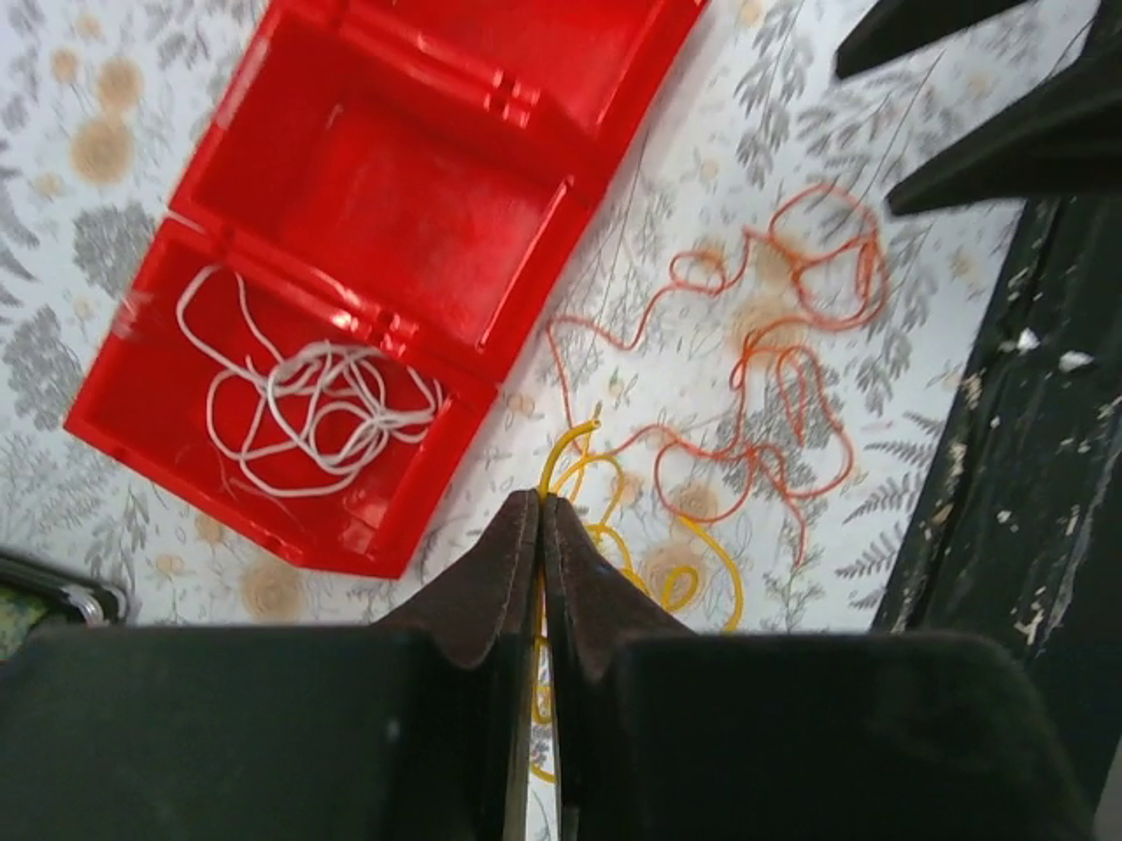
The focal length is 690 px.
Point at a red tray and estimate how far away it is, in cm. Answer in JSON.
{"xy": [398, 193], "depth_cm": 39.6}
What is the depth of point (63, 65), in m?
0.415
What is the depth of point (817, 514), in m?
0.384
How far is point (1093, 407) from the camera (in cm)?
37.1
